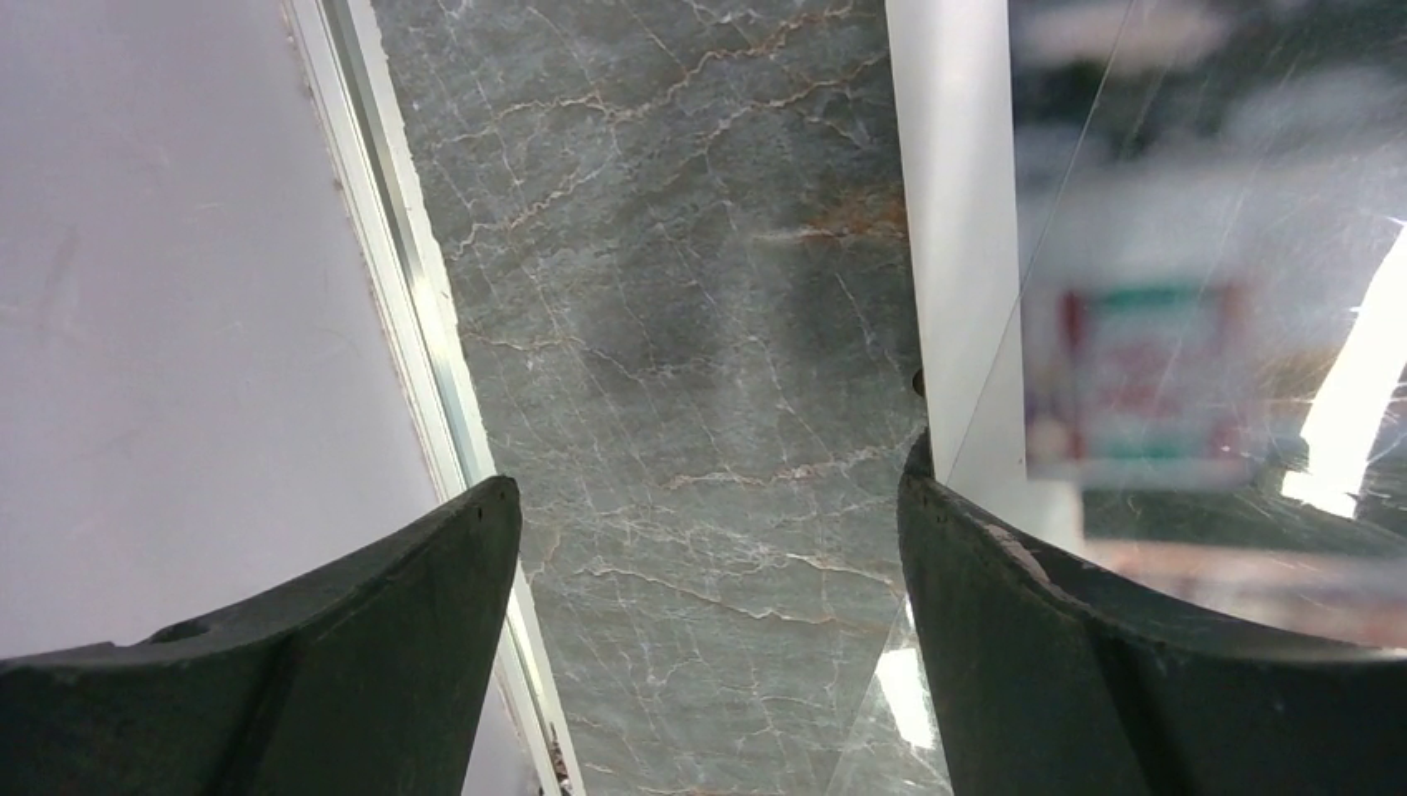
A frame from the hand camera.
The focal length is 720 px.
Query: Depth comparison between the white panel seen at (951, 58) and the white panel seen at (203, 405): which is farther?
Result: white panel seen at (203, 405)
